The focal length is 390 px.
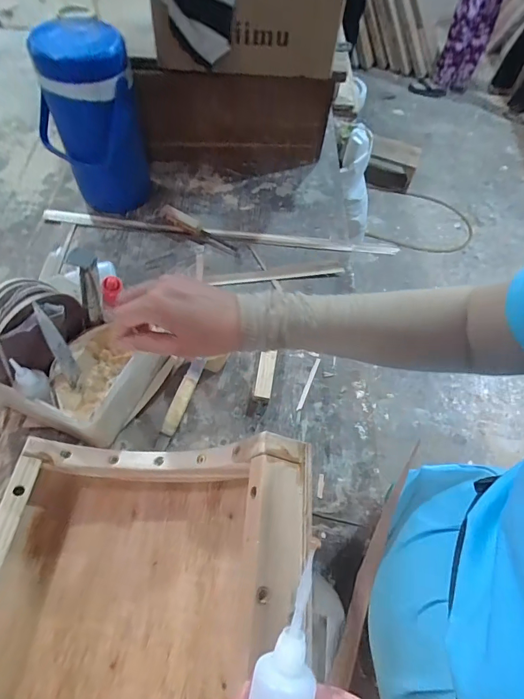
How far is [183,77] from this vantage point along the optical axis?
63.0 cm

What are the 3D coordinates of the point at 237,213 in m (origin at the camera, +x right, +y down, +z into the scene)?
(-0.043, -0.238, 0.690)

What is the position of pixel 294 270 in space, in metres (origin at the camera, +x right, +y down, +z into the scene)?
(0.052, -0.125, 0.628)

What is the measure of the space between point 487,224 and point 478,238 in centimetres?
14.6

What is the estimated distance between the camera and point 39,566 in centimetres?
37.9

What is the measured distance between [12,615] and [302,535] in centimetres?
27.8

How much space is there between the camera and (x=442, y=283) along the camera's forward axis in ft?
6.090

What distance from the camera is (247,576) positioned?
283mm

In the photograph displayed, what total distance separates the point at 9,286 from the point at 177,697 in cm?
42.1

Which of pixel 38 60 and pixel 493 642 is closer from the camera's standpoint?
pixel 493 642

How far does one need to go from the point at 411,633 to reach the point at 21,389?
41.8 cm

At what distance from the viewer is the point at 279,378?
0.526m

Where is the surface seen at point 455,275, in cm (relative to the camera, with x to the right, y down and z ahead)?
(92.2, -35.3, 187.2)

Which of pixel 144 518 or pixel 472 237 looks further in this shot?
pixel 472 237

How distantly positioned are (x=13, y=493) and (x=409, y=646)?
359 mm

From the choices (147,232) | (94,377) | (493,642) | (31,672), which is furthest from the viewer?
(147,232)

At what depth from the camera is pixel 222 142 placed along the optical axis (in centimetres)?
73.6

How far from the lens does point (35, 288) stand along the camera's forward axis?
44.2 cm

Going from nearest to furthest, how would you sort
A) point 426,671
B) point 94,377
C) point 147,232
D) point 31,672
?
point 426,671 < point 31,672 < point 94,377 < point 147,232

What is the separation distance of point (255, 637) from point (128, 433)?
0.281 meters

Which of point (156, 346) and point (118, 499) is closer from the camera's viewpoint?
point (156, 346)

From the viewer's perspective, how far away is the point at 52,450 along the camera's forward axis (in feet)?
1.306

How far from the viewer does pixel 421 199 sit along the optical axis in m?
2.089
